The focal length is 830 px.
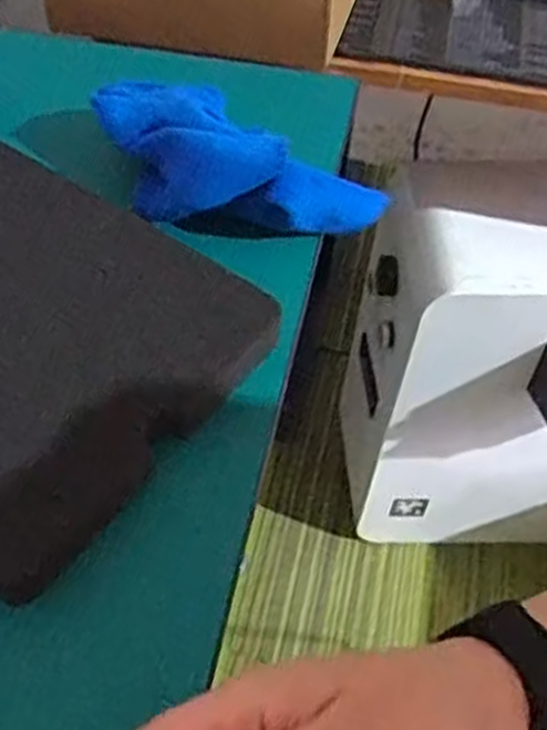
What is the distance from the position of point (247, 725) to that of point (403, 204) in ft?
2.30

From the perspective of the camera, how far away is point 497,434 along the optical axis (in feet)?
3.23

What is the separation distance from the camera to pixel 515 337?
84.8 cm

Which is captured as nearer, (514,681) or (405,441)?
(514,681)

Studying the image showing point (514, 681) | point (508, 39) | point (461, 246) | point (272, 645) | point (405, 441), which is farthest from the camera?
point (272, 645)

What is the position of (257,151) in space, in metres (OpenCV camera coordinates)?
(-0.009, -0.124, 0.472)

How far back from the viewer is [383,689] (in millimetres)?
281

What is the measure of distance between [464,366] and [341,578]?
421 mm

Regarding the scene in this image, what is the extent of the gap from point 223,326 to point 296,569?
78.2 cm

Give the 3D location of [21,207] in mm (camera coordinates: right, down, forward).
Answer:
(-150, -93, 480)

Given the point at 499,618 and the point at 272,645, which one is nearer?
the point at 499,618

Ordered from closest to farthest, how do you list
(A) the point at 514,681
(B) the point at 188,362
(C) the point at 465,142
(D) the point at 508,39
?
1. (A) the point at 514,681
2. (B) the point at 188,362
3. (D) the point at 508,39
4. (C) the point at 465,142

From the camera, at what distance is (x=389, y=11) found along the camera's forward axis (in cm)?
75.6

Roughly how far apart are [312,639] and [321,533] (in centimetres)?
14.4

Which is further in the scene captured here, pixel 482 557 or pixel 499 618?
pixel 482 557

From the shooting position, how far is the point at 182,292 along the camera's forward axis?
452 mm

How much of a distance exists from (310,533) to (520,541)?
280 millimetres

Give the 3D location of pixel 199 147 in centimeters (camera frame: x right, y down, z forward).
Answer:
(-4.4, -13.0, 48.5)

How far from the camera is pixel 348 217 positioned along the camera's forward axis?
0.51 meters

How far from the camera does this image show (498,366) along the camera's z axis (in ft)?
2.89

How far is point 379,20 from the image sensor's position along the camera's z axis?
2.469ft

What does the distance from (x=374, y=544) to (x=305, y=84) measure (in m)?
0.73

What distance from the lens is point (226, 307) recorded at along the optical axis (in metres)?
0.45
